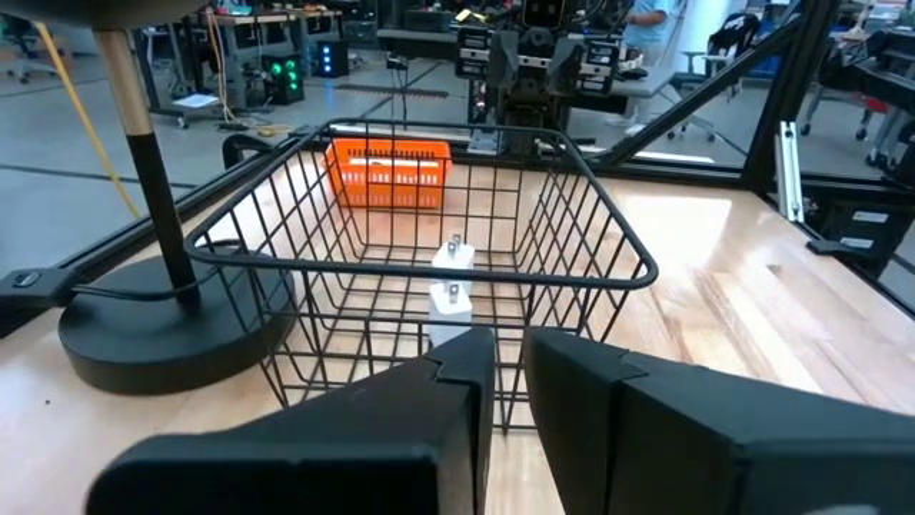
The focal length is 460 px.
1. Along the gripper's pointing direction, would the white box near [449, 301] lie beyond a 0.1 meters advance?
Yes
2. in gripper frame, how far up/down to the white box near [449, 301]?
Shift 78 millimeters down.
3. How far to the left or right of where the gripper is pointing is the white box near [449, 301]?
It's 19 millimeters left.
